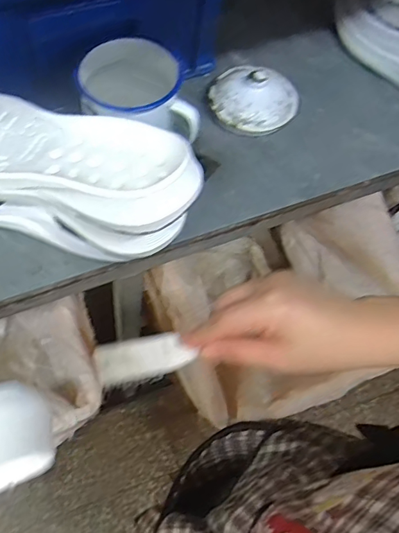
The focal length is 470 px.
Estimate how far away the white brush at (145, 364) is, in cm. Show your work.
Edges: (97, 374), (196, 350)
Actual span parallel to the image plane ≈ 7.8 cm
Apparent span = √((196 - 97)² + (374 - 350)²) = 102 px
Distance from the camera = focal length × actual span / apparent span = 470 × 7.8 / 102 = 35.9 cm
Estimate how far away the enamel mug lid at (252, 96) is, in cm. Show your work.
Edges: (207, 100), (299, 100)
Actual span parallel to the image plane ≈ 10.8 cm
Apparent span = 299 - 207 = 92 px
Distance from the camera = focal length × actual span / apparent span = 470 × 10.8 / 92 = 55.2 cm
